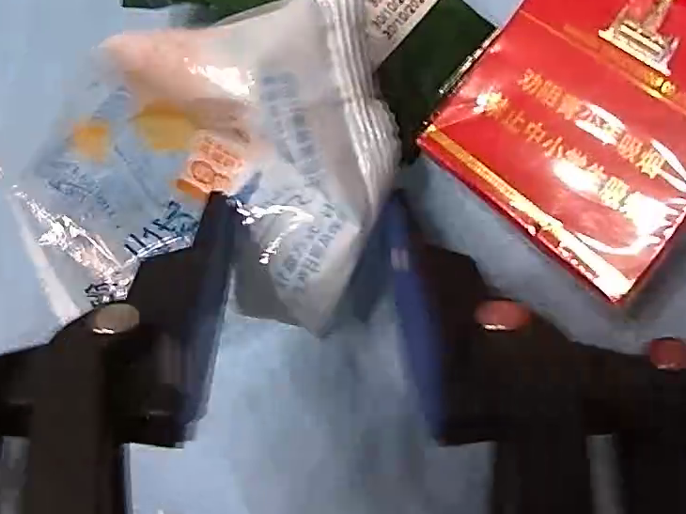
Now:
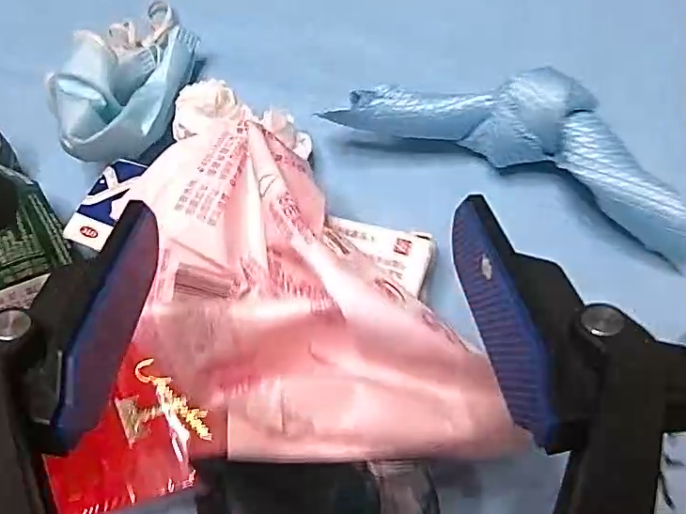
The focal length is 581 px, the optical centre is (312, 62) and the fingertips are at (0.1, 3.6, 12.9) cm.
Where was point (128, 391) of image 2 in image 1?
[605, 8]
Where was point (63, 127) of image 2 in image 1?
out of view
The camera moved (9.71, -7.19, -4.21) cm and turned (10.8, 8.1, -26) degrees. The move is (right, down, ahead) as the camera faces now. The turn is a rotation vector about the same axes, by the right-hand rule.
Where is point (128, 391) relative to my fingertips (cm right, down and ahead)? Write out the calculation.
Match in image 1: (605, 8)
Lens distortion: too large to triangulate
Depth by eye ≈ 15.5 cm
Right of the camera ≈ -5.8 cm
Down from the camera ≈ 10.4 cm
Offset = (right, down, depth) - fingertips = (-5.8, 10.4, 15.5) - (0.1, 3.6, 12.9) = (-5.9, 6.8, 2.6) cm
Between the fingers? no
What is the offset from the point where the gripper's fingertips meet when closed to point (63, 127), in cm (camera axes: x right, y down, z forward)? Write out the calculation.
Match in image 1: out of view, so can't triangulate
Depth by eye ≈ 22.0 cm
Right of the camera ≈ -10.1 cm
Down from the camera ≈ 2.7 cm
Offset = (right, down, depth) - fingertips = (-10.1, 2.7, 22.0) - (0.1, 3.6, 12.9) = (-10.2, -0.9, 9.1) cm
Between the fingers? no
